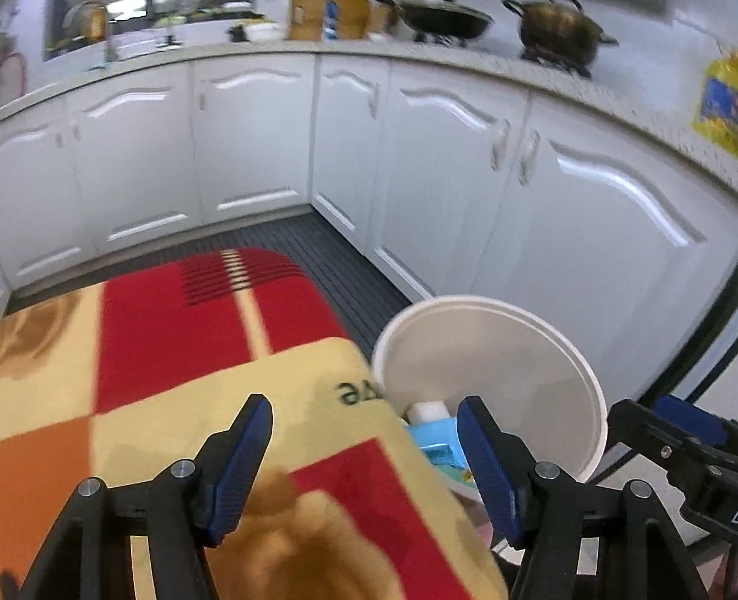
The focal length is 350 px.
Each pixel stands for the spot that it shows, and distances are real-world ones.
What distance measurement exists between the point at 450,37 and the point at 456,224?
70.4cm

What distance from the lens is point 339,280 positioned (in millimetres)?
1130

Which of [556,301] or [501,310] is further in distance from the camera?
[556,301]

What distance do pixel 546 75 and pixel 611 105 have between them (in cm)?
12.7

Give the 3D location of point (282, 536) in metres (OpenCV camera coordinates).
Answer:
(-0.043, 0.117, 0.138)

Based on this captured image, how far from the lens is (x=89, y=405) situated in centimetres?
16.9

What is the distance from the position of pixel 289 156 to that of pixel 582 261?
112.2cm

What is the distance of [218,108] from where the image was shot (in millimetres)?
986

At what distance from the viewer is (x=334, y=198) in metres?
1.247

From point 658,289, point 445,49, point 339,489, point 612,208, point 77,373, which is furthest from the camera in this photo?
point 445,49

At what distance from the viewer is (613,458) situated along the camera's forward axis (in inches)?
17.02

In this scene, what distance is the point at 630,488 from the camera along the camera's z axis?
0.194ft

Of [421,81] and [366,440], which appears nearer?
[366,440]

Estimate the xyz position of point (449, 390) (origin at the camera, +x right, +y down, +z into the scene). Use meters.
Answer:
(0.122, 0.135, 0.498)

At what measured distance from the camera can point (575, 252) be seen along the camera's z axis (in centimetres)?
53.1

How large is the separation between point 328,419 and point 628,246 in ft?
1.729

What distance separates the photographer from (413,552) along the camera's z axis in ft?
0.456

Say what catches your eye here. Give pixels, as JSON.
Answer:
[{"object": "brass pot", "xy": [558, 26]}, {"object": "wok", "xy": [446, 19]}, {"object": "yellow oil jug", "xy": [727, 104]}]
